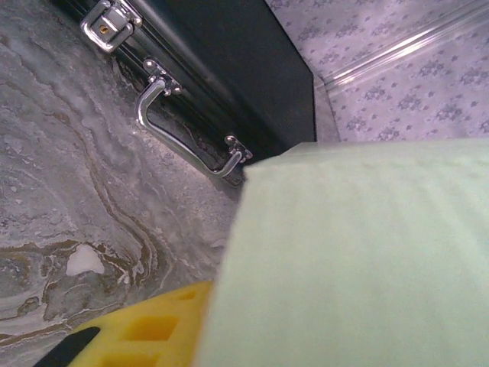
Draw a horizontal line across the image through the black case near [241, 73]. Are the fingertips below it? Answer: Yes.
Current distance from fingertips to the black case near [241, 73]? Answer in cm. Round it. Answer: 22 centimeters.
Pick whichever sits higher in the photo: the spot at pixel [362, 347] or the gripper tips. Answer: The gripper tips.
